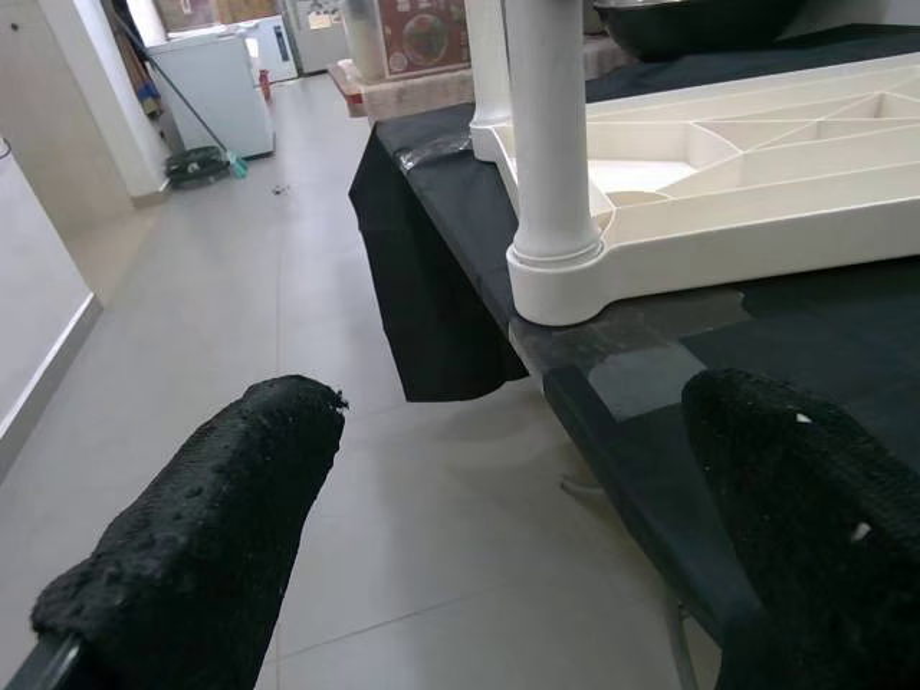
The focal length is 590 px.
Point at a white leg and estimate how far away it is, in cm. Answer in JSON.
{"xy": [557, 233], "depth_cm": 27.3}
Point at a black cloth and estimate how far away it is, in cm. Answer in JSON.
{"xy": [174, 603], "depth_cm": 5.9}
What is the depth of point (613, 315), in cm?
30.4
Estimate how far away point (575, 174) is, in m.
0.260
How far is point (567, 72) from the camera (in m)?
0.236
